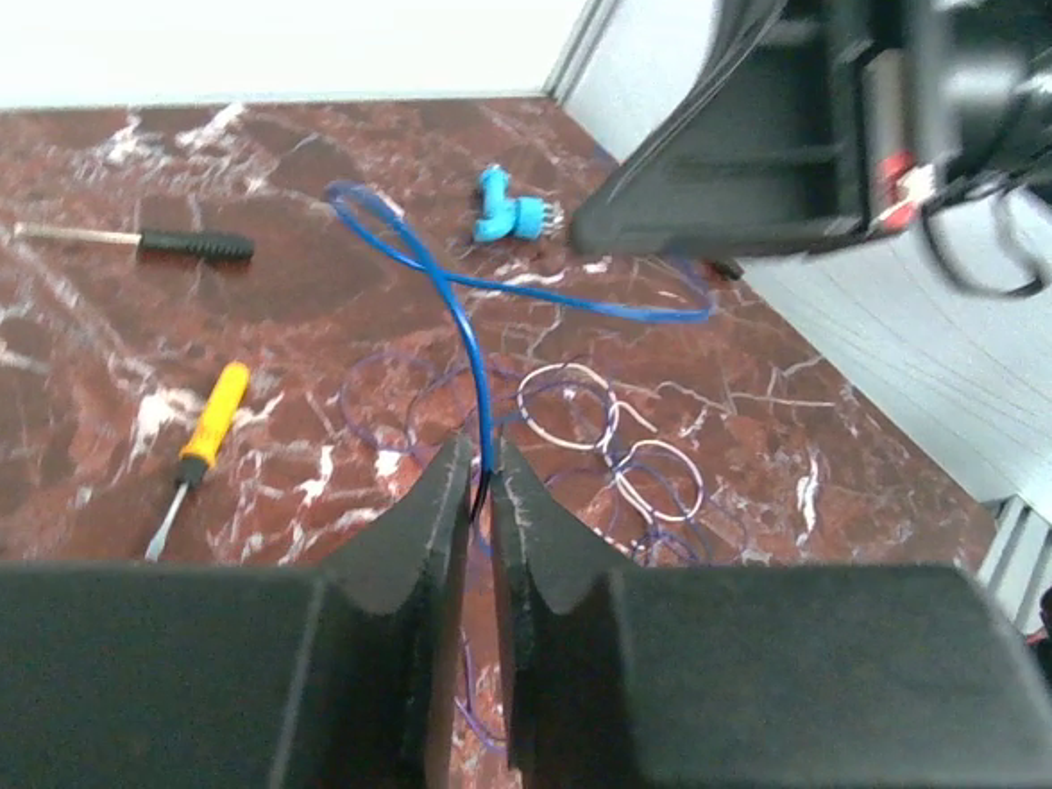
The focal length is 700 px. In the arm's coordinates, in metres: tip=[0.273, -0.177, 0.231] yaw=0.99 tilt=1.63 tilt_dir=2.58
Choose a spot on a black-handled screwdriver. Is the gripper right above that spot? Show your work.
Black-handled screwdriver: pixel (203, 244)
Where the gripper would land: (257, 742)
Gap right in the image ≈ -0.104 m
Gap up in the image ≈ 0.298 m
Image right, in the arm's axes = (cos(yaw), sin(yaw)) = (cos(0.99), sin(0.99)) = (0.549, 0.836)
Image up, in the arm's axes = (-sin(yaw), cos(yaw)) = (-0.836, 0.549)
Move = gap right × image right + gap up × image up = -0.104 × (0.549, 0.836) + 0.298 × (-0.836, 0.549) = (-0.306, 0.077) m
New position = tip + move = (0.273, -0.177) + (-0.306, 0.077) = (-0.033, -0.100) m
Length of the move = √((-0.306)² + 0.077²) = 0.316 m
Lined up (within 0.02 m)? 0.316 ≥ 0.02, so no
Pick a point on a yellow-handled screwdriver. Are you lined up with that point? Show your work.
Yellow-handled screwdriver: pixel (199, 453)
Where the gripper would land: (257, 742)
Gap right in the image ≈ -0.061 m
Gap up in the image ≈ 0.131 m
Image right, in the arm's axes = (cos(yaw), sin(yaw)) = (cos(0.99), sin(0.99)) = (0.549, 0.836)
Image up, in the arm's axes = (-sin(yaw), cos(yaw)) = (-0.836, 0.549)
Move = gap right × image right + gap up × image up = -0.061 × (0.549, 0.836) + 0.131 × (-0.836, 0.549) = (-0.143, 0.021) m
New position = tip + move = (0.273, -0.177) + (-0.143, 0.021) = (0.130, -0.156) m
Length of the move = √((-0.143)² + 0.021²) = 0.145 m
Lined up (within 0.02 m)? 0.145 ≥ 0.02, so no
